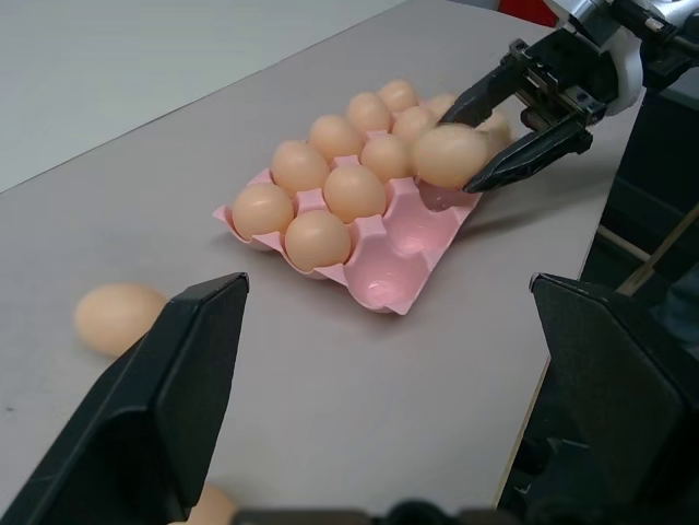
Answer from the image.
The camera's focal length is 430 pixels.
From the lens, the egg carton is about 27.6 centimeters away.
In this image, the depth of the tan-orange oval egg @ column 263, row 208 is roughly 25.3 centimeters.
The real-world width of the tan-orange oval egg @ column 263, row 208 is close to 3.6 centimeters.
